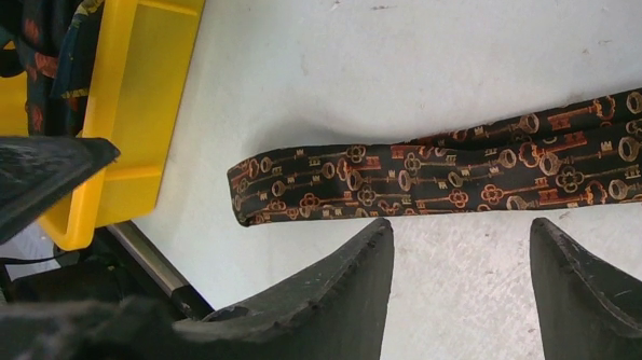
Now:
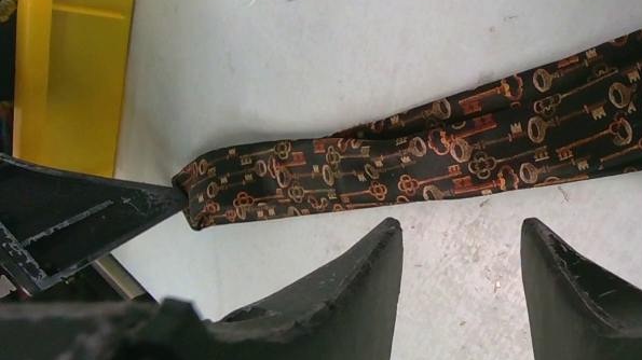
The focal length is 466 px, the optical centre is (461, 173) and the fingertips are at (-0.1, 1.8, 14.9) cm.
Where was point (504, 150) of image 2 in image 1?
[593, 166]
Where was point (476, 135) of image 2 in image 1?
[566, 150]
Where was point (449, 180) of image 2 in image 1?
[535, 192]
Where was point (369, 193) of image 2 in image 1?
[448, 200]
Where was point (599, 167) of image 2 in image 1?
out of view
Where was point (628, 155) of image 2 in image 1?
out of view
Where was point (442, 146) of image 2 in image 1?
[533, 159]
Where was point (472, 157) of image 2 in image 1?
[560, 171]
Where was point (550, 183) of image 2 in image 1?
[637, 200]
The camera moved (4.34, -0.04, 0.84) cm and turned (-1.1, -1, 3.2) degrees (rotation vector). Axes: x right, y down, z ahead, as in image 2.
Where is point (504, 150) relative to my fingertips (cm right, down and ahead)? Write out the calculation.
Same point in image 1: (593, 166)
Lens distortion: small
With the camera's turn undone = (593, 166) rotated by (1.1, 1, -3.2) degrees = (601, 149)
Parallax in x = 601 - 504 = 97 px
Pixels from centre = 601 - 461 = 140 px
Depth = (focal length · move right - pixels from centre · move ahead) / parallax = (466 · 4.34 - 140 · 0.84) / 97 = (2022.44 - 117.6) / 97 = 1904.84 / 97 = 19.6 cm
Right of the camera = (x - centre x) · depth / focal length = (504 - 461) · 19.6 / 466 = 1.8 cm
Down from the camera = (y - centre y) · depth / focal length = (150 - 173) · 19.6 / 466 = -1.0 cm
Offset = (right, down, depth) - fingertips = (1.8, -1.0, 19.6) - (-0.1, 1.8, 14.9) = (1.9, -2.8, 4.7) cm
Between the fingers? no
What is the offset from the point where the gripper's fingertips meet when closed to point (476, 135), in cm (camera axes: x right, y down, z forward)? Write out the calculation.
Same point in image 1: (566, 150)
Lens distortion: small
With the camera's turn undone = (566, 150) rotated by (1.1, 1, -3.2) degrees = (573, 135)
Parallax in x = 573 - 476 = 97 px
Pixels from centre = 573 - 461 = 112 px
Depth = (focal length · move right - pixels from centre · move ahead) / parallax = (466 · 4.34 - 112 · 0.84) / 97 = (2022.44 - 94.08) / 97 = 1928.36 / 97 = 19.9 cm
Right of the camera = (x - centre x) · depth / focal length = (476 - 461) · 19.9 / 466 = 0.6 cm
Down from the camera = (y - centre y) · depth / focal length = (135 - 173) · 19.9 / 466 = -1.6 cm
Offset = (right, down, depth) - fingertips = (0.6, -1.6, 19.9) - (-0.1, 1.8, 14.9) = (0.7, -3.4, 5.0) cm
Between the fingers? no
